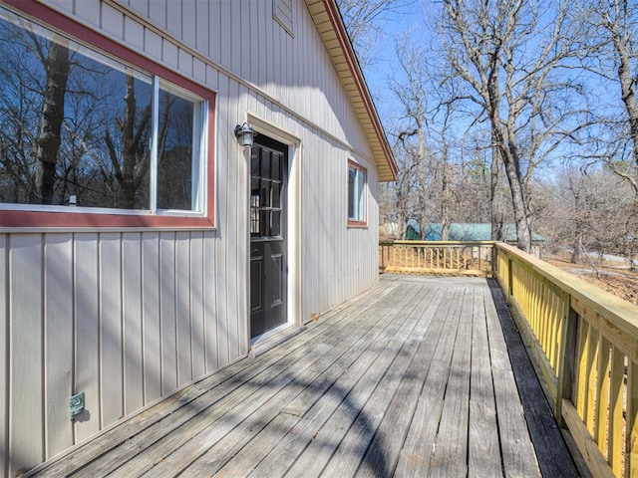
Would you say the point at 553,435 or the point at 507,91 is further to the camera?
the point at 507,91

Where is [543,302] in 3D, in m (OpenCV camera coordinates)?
(1.83, 0.51, 2.80)

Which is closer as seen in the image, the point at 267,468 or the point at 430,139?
the point at 267,468

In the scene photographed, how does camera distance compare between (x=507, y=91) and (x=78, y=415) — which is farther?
(x=507, y=91)

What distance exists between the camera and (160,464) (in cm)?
165

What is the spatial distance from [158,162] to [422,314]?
145 inches

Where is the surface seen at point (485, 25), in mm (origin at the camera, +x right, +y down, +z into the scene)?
(3729, -4775, 7699)

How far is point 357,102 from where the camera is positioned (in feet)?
18.9

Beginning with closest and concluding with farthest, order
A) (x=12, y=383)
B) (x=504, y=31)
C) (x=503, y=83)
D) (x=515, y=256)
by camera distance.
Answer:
(x=12, y=383)
(x=515, y=256)
(x=504, y=31)
(x=503, y=83)

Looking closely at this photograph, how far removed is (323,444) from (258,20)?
357 cm

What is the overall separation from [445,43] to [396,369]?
30.5 ft

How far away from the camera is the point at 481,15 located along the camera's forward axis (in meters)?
7.69

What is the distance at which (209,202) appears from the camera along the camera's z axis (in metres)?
2.65

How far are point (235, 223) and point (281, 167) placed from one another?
115cm

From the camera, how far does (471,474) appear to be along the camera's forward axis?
1.60m

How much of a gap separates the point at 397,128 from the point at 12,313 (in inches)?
632

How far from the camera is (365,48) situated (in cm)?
1254

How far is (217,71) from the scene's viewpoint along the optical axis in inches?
108

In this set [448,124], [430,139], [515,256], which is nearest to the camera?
[515,256]

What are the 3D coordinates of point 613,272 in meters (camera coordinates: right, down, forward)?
(8.87, 1.01, 10.38)

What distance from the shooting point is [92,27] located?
72.6 inches

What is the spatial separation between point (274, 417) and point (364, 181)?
5.07 m

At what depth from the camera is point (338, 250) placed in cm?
519
